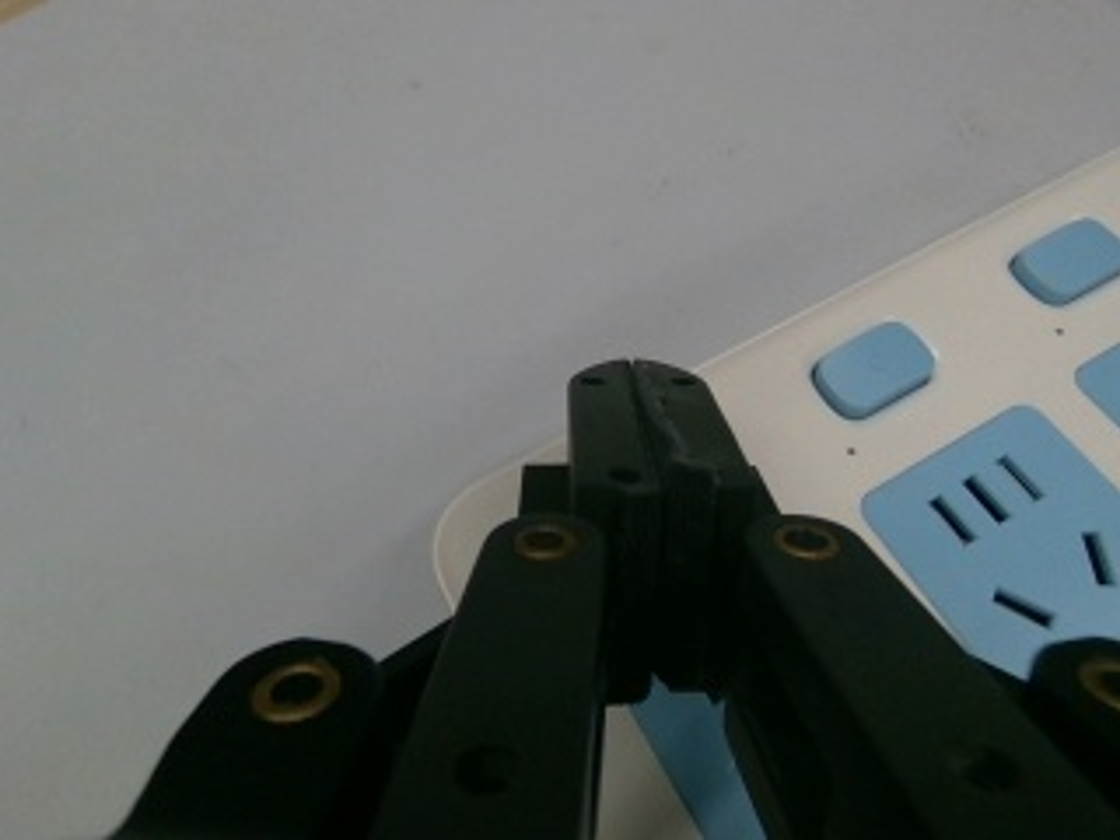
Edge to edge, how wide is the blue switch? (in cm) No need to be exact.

1 cm

